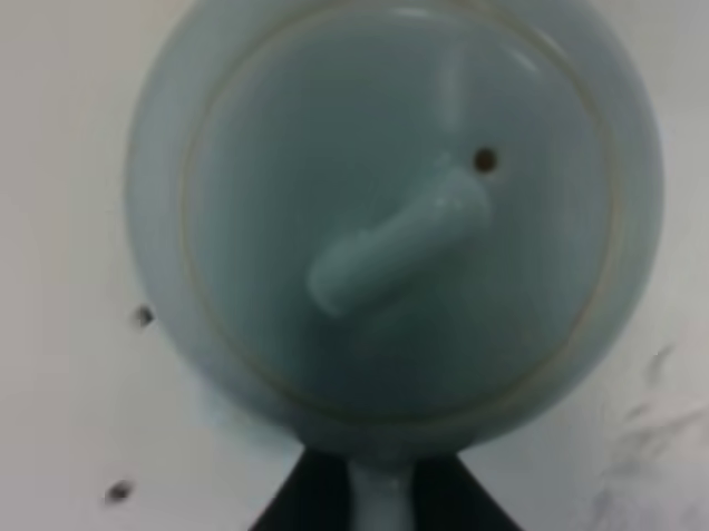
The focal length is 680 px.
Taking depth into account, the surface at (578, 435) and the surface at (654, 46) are 13.2 cm apart.
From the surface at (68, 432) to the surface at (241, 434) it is 7.8 cm.
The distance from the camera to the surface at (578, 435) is 23.9 cm.
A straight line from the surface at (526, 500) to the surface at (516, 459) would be 1.5 cm long.
